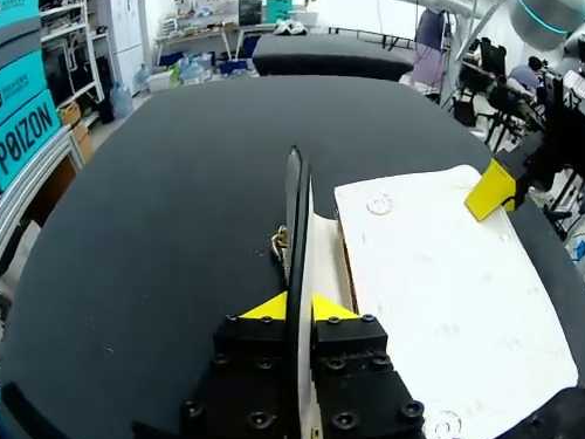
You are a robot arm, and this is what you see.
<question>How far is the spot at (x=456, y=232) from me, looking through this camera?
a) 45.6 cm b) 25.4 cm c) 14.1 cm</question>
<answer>c</answer>
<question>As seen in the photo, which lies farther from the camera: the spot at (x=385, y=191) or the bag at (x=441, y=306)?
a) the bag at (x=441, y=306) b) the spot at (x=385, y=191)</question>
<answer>b</answer>
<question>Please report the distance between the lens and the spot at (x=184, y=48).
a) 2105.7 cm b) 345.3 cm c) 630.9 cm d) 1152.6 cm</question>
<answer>b</answer>
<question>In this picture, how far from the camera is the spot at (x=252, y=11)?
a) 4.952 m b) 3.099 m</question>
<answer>b</answer>
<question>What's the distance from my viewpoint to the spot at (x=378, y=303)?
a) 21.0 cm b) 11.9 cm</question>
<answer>b</answer>
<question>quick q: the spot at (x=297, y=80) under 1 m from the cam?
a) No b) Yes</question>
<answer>b</answer>
